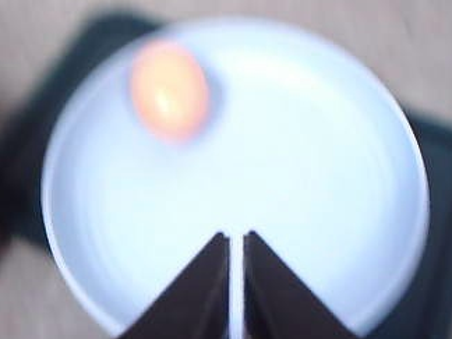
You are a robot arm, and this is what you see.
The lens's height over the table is 0.323 m.
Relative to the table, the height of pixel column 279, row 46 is 0.027 m.
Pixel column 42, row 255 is 0.000 m above the table.
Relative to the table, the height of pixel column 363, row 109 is 0.022 m.
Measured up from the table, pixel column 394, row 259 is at 0.026 m.
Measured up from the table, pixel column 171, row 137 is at 0.017 m.
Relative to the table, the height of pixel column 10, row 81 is 0.000 m.
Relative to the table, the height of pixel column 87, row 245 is 0.016 m.
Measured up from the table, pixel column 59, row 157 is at 0.029 m.
